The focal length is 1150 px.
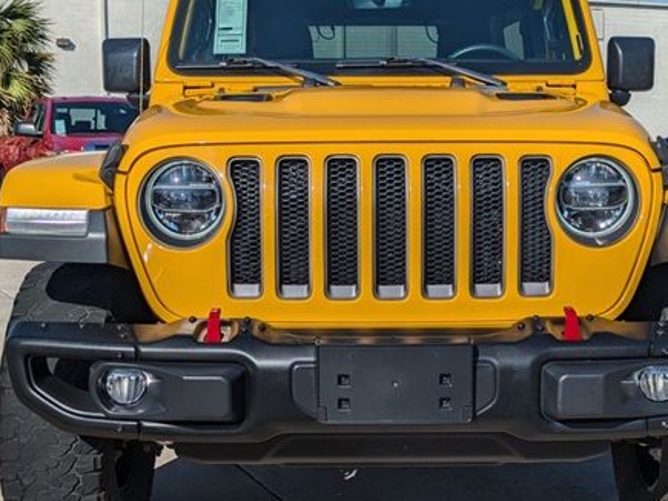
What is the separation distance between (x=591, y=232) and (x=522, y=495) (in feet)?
5.36

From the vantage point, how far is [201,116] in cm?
371

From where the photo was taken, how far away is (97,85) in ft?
93.6

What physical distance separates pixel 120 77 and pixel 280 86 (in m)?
0.78

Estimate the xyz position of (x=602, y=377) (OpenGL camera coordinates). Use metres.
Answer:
(0.72, -0.34, -3.07)

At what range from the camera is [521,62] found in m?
4.57

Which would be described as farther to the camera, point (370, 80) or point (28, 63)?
point (28, 63)

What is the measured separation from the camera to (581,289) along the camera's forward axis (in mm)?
3383

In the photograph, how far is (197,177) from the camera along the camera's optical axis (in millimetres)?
3376

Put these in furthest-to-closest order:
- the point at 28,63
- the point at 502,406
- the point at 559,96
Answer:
the point at 28,63 → the point at 559,96 → the point at 502,406

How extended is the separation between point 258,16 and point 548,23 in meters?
1.19

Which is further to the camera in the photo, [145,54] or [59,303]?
[145,54]

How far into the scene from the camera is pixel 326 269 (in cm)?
335

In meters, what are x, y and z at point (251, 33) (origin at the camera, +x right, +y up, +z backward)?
(-0.33, 0.88, -4.68)

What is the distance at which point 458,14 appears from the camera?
186 inches

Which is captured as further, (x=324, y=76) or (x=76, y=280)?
(x=324, y=76)

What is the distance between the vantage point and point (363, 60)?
4.53m

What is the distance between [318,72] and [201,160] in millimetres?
1234

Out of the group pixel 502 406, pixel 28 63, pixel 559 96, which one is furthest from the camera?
pixel 28 63

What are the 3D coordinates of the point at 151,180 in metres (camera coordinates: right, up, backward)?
(-0.53, 0.20, -3.39)

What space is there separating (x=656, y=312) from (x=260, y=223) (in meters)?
1.26

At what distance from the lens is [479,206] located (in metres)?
3.32

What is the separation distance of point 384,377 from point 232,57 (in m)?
1.95
